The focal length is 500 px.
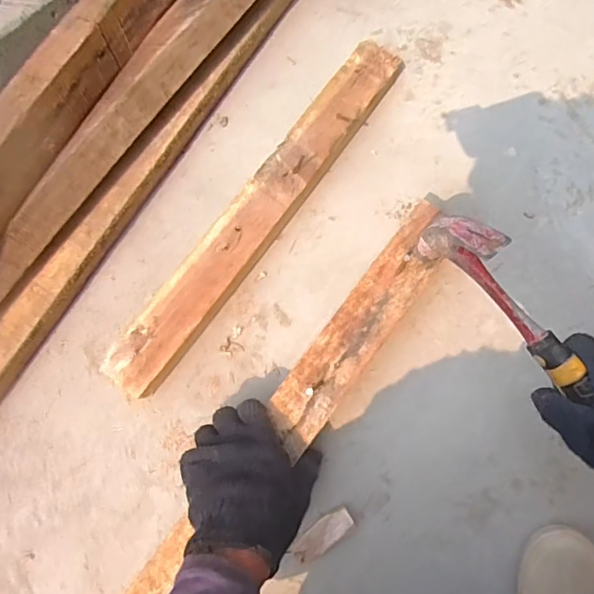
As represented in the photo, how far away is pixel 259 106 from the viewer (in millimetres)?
593

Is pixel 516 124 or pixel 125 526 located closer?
pixel 125 526

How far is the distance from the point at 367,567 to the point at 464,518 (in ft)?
0.348

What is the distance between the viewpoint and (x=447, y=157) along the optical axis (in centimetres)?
58.0

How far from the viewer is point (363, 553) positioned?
0.486m

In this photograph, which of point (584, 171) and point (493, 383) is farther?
point (584, 171)

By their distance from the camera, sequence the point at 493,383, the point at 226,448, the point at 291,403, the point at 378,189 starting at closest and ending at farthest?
the point at 226,448 < the point at 291,403 < the point at 493,383 < the point at 378,189

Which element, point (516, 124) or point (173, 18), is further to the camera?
point (516, 124)

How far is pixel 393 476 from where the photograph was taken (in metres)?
0.502

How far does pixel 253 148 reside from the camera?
58.3 centimetres

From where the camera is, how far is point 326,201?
0.569 metres

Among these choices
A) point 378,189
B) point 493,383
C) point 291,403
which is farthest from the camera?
point 378,189

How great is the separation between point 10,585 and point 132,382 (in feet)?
0.735

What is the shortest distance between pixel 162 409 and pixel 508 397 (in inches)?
13.98

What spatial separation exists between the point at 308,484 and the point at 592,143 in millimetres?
506

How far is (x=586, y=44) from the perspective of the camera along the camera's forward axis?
2.036ft

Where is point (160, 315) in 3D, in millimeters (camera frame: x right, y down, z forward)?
(-134, 19, 495)

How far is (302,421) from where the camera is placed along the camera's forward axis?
1.522 feet

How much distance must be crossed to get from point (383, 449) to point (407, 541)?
0.290 feet

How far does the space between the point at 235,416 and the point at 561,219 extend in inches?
16.60

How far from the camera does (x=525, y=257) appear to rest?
555 mm

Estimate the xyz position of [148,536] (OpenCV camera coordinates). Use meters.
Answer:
(-0.144, 0.234, 0.490)

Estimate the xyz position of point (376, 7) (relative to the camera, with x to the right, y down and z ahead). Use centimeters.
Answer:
(10.0, -36.5, 63.2)
